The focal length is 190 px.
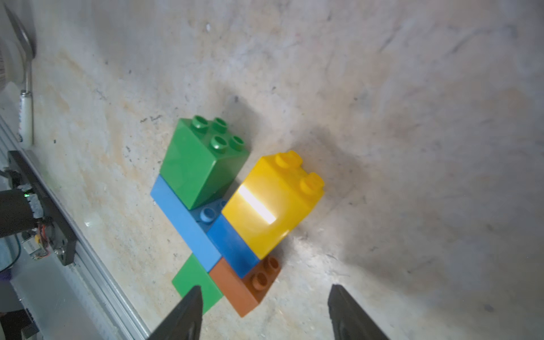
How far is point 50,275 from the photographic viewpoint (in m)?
0.364

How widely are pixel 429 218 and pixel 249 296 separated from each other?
9.5 cm

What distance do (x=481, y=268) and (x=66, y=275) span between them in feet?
1.731

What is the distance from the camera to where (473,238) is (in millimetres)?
81

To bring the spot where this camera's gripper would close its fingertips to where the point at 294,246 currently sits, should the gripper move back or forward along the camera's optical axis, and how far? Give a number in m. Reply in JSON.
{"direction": "forward", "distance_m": 0.027}

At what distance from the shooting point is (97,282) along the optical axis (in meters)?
0.286

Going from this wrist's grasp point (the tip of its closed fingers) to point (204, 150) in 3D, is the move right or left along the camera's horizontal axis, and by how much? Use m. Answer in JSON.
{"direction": "left", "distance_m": 0.034}

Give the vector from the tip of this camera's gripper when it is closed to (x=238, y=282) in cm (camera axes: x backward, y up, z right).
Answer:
(-0.7, 0.0, -1.7)

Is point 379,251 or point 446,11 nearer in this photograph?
point 446,11

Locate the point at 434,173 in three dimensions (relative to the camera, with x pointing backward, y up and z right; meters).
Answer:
(-0.083, 0.003, 0.072)

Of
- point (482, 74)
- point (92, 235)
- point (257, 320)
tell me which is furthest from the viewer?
point (92, 235)

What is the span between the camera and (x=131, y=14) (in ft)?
0.492

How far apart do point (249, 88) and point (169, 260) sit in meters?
0.173

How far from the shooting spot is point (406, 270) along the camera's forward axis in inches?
3.74

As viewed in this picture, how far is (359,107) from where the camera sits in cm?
9.1

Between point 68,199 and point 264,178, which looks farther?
point 68,199

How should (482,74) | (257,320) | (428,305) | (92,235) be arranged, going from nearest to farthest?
(482,74)
(428,305)
(257,320)
(92,235)

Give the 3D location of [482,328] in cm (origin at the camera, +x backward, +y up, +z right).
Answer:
(-8.5, -6.2, 9.6)

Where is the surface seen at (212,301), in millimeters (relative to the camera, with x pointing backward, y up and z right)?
(-124, -73, -37)

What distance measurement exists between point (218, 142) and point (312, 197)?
0.057 meters

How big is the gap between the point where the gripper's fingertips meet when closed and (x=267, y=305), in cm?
5.8

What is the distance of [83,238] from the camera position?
283 mm

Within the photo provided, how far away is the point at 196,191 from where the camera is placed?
107 millimetres

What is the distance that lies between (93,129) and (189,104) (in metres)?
0.157

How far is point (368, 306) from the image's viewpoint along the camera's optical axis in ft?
0.352

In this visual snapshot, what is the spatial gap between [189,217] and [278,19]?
0.112m

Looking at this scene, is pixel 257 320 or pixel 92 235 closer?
pixel 257 320
